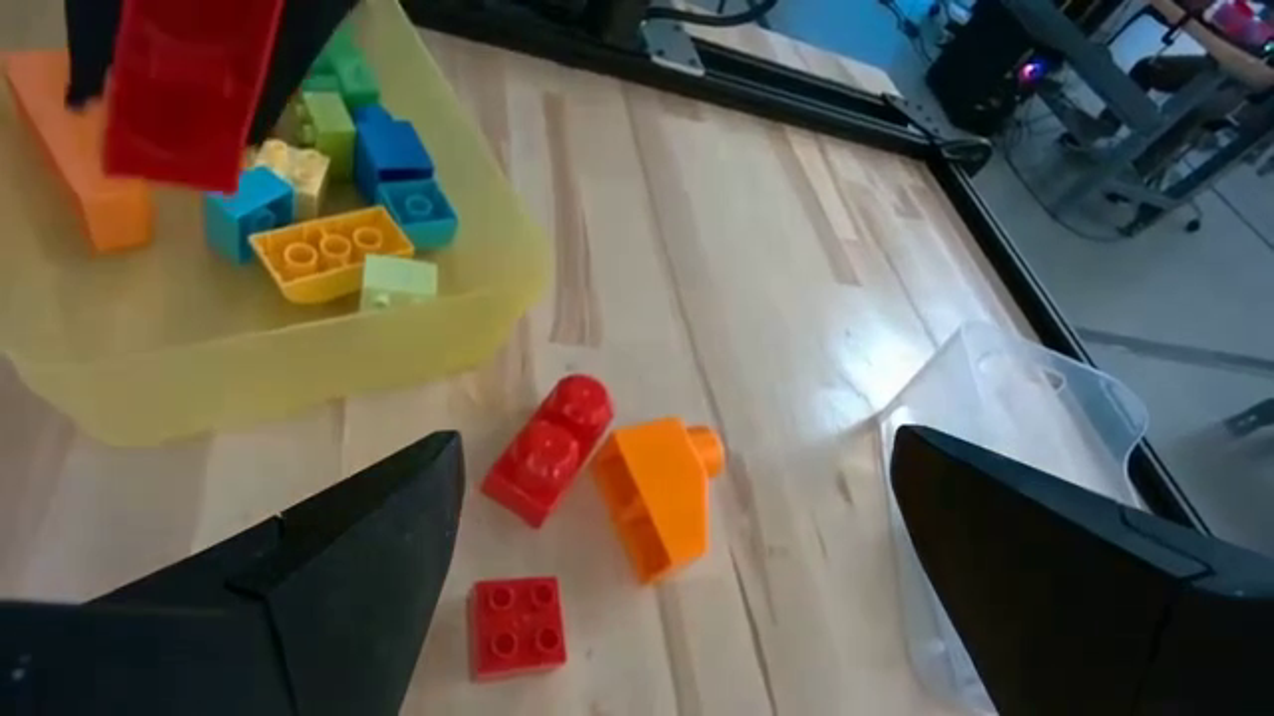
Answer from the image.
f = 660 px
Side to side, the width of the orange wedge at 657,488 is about 0.06 metres.
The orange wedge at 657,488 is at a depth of 0.28 metres.
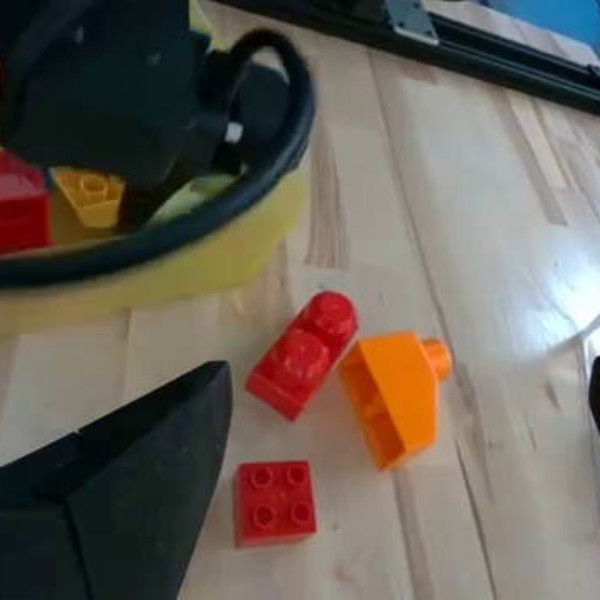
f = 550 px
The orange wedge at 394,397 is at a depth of 0.27 metres.
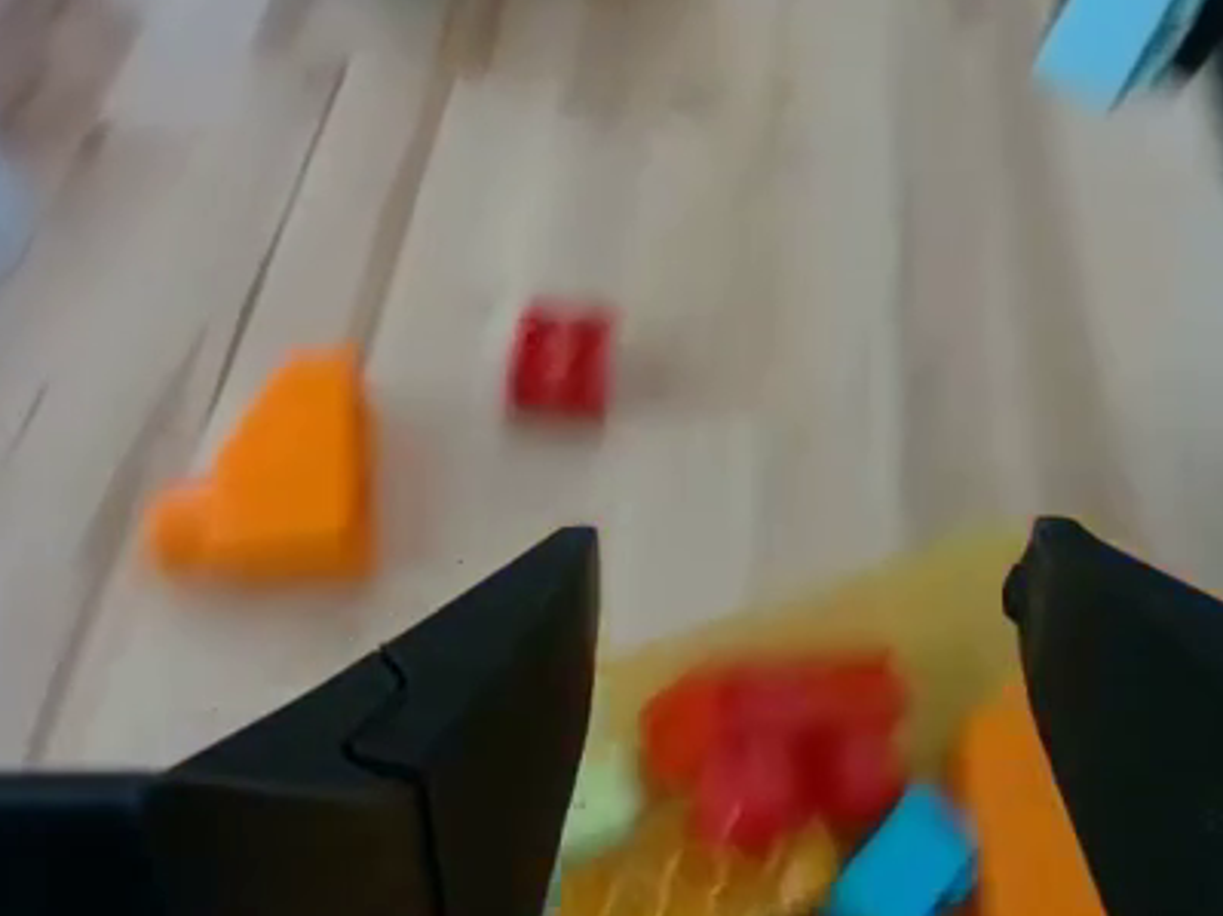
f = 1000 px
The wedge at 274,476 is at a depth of 0.27 metres.
